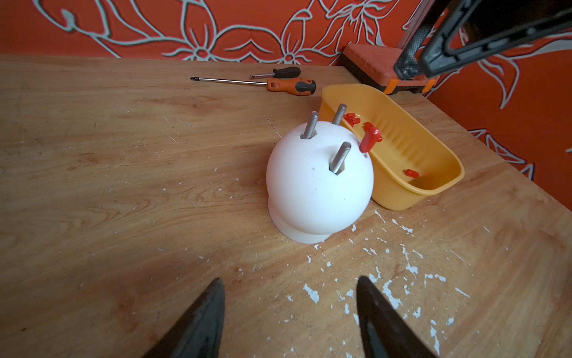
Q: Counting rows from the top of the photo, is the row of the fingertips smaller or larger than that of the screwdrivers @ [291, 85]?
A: larger
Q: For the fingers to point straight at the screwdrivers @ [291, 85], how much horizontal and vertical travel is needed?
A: right by 0.5 centimetres, up by 5.1 centimetres
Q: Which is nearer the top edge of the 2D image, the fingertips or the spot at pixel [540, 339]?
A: the fingertips
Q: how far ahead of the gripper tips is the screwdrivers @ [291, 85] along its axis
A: 40.1 centimetres
